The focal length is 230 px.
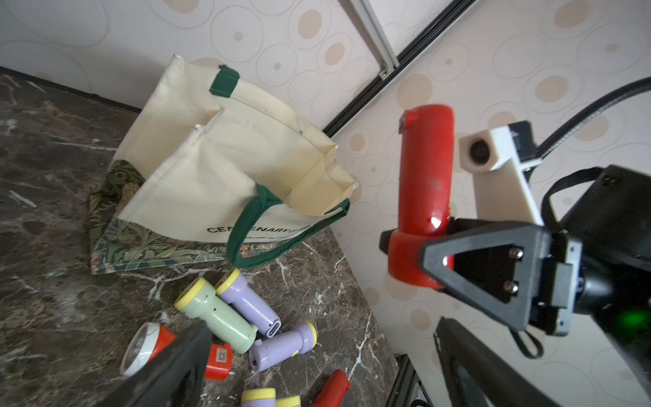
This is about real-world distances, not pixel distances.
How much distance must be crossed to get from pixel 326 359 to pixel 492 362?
1.536ft

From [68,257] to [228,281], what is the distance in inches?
7.08

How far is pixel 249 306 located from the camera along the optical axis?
0.36 meters

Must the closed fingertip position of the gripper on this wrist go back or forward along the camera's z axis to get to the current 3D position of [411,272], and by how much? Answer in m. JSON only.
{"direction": "forward", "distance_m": 0.064}

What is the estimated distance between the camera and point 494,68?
0.59 m

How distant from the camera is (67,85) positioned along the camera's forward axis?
1.247 ft

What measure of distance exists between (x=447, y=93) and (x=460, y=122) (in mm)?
90

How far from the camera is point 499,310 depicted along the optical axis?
5.65 inches

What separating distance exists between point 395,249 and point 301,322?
367mm

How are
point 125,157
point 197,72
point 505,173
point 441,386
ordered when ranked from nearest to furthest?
point 505,173
point 197,72
point 125,157
point 441,386

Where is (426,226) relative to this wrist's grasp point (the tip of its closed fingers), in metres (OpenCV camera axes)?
(0.074, -0.035, 0.068)

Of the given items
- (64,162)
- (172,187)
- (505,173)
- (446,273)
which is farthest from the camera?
(64,162)

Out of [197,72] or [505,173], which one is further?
[197,72]

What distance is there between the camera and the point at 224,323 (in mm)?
321

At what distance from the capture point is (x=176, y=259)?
1.134ft

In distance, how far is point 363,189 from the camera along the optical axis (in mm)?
788

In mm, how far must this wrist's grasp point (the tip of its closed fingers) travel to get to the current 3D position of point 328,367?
444

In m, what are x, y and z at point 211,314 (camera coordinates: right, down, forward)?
(-0.152, 0.142, 0.312)

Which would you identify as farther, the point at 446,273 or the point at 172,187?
the point at 172,187

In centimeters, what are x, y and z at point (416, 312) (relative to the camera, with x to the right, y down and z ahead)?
(28.7, 31.2, 69.6)

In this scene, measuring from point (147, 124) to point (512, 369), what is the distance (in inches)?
13.17

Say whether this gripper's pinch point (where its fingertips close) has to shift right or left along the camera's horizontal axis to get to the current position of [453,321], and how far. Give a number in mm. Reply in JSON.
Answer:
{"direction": "right", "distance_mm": 51}

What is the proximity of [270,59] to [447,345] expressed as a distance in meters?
0.59

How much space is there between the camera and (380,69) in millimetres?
716

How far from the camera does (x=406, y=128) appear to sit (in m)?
0.17

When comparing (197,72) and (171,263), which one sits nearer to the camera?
(197,72)

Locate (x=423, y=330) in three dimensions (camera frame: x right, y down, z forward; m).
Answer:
(0.304, 0.356, 0.684)
